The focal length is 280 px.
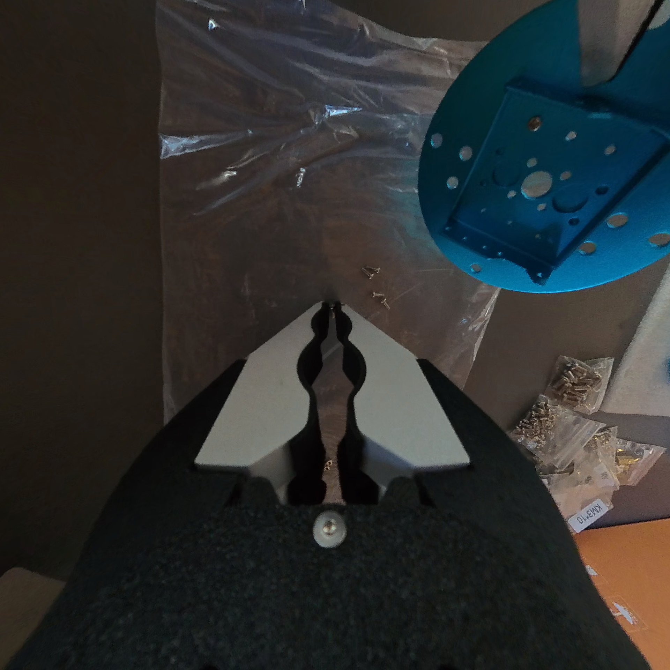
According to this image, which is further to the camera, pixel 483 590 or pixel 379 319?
pixel 379 319

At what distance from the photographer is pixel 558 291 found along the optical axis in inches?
4.00

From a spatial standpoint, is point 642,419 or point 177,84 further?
point 642,419

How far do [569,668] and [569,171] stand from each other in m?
0.11

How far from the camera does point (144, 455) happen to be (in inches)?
2.58

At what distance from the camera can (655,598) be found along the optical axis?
0.654ft

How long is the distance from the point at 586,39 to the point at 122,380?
0.21 meters

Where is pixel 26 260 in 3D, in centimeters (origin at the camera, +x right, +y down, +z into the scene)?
(-14.1, -3.4, 12.8)

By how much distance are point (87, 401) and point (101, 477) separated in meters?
0.05

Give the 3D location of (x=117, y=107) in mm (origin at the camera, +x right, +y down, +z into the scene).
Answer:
(-89, -93, 115)

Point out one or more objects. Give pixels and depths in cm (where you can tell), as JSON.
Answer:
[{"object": "small screw", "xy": [332, 312]}, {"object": "bag", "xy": [272, 145], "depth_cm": 12.6}, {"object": "plate", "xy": [471, 188], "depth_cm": 9.7}]

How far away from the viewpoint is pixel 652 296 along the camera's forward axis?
0.18 meters

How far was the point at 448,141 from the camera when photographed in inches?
3.65

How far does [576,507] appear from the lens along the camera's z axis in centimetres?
20.8

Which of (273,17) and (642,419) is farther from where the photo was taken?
(642,419)

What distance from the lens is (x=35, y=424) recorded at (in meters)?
0.15

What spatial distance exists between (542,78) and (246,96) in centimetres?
10.8

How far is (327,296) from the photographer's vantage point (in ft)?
0.50
